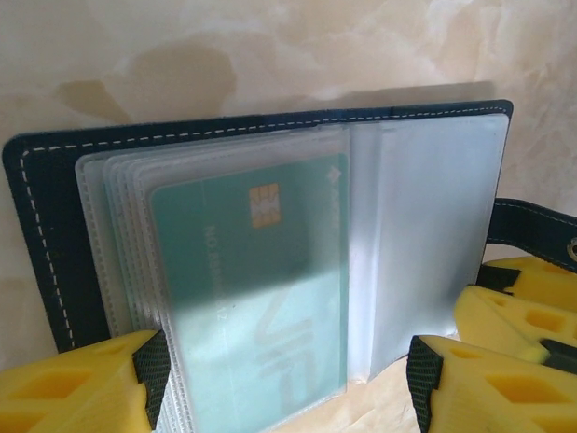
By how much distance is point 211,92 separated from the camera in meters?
0.092

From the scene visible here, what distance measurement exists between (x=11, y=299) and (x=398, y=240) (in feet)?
0.355

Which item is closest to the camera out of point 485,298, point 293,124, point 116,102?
point 116,102

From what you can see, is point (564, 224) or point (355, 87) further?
point (564, 224)

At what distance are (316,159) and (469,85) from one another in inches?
3.16

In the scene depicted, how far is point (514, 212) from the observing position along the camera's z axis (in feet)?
0.482

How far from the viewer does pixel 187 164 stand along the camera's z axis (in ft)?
0.266

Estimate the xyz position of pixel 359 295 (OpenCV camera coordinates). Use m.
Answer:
(0.024, 0.026, 0.123)

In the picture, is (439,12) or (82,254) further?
(439,12)

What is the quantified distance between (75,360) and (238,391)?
0.051m

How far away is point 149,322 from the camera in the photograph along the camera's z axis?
0.091 metres

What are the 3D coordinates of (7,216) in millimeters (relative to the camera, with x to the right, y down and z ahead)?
(-61, 0, 78)

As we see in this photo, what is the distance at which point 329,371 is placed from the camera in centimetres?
12.7

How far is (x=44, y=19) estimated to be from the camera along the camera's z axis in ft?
0.235

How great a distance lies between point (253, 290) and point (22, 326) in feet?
0.184

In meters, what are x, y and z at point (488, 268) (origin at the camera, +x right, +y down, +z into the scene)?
(0.085, 0.022, 0.155)

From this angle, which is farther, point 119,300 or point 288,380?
point 288,380

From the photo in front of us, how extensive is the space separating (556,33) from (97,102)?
0.179 meters

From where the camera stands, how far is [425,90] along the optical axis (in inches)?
5.02

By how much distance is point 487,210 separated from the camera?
14.3 centimetres

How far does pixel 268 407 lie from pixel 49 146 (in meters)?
0.097

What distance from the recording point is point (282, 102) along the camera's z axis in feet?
0.336

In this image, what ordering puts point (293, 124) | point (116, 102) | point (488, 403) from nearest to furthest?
point (488, 403)
point (116, 102)
point (293, 124)
